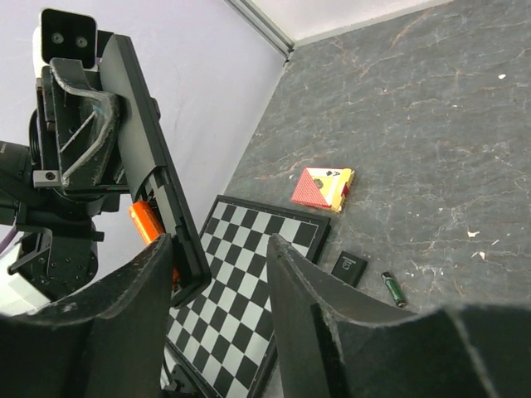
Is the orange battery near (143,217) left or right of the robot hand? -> Pretty sure it's left.
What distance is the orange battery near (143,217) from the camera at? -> Roughly 6.5 inches.
